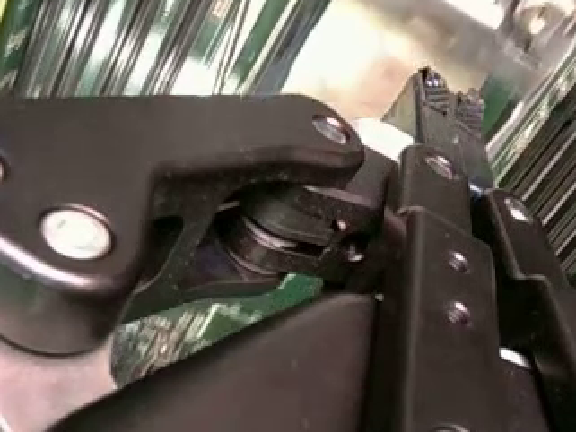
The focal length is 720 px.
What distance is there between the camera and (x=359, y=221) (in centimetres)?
12.1

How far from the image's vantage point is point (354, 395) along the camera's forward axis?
0.254ft

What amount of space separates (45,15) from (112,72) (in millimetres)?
19

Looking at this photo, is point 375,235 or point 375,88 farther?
point 375,88

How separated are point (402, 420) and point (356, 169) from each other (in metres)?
0.059

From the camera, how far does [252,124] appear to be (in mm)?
110

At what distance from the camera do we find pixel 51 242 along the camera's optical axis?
0.242 ft

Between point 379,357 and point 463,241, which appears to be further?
point 463,241

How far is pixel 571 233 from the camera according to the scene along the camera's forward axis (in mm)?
199

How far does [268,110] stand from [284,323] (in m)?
0.044

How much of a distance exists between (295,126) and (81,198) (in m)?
0.044

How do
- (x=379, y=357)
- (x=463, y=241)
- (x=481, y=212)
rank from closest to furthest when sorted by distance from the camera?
(x=379, y=357) → (x=463, y=241) → (x=481, y=212)

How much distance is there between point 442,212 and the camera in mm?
115

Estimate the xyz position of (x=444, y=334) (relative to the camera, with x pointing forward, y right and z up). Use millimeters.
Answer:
(82, 18, -14)

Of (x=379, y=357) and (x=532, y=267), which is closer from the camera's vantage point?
(x=379, y=357)

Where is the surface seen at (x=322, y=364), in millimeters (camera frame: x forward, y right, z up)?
(80, 4, -17)

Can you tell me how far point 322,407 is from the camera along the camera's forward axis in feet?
0.243

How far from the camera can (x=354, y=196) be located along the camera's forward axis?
119mm

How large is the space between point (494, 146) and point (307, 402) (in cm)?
13.1

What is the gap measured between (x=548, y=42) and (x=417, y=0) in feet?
0.115

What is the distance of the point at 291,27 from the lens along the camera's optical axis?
0.174 m

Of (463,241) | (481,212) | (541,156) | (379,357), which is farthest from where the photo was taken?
(541,156)

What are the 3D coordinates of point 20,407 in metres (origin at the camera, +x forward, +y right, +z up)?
(0.071, -0.026, -0.019)
